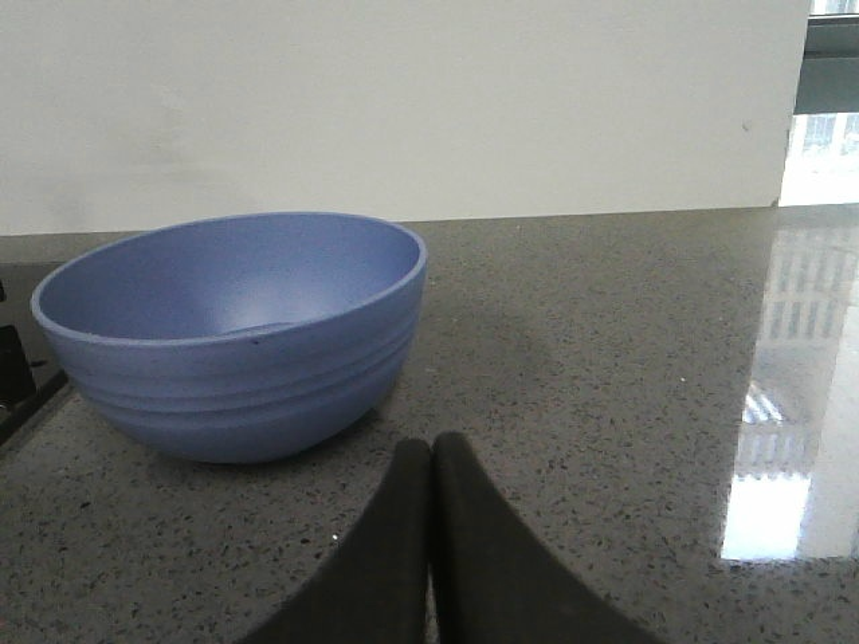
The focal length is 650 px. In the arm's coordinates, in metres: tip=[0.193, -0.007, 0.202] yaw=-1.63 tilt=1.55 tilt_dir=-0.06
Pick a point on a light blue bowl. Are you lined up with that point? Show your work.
Light blue bowl: at (234, 338)
Spot straight below the gripper: below the picture
Gap right in the picture ≈ -0.060 m
Gap up in the picture ≈ 0.085 m
Picture right, in the arm's axes = (cos(yaw), sin(yaw)) = (cos(-1.63), sin(-1.63)) = (-0.059, -0.998)
Picture up, in the arm's axes = (-sin(yaw), cos(yaw)) = (0.998, -0.059)
Move = gap right × picture right + gap up × picture up = -0.060 × (-0.059, -0.998) + 0.085 × (0.998, -0.059) = (0.088, 0.055) m
Target = tip + move = (0.193, -0.007) + (0.088, 0.055) = (0.281, 0.048) m
Length of the move = √(0.088² + 0.055²) = 0.104 m
Lined up (within 0.02 m)? 0.104 ≥ 0.02, so no
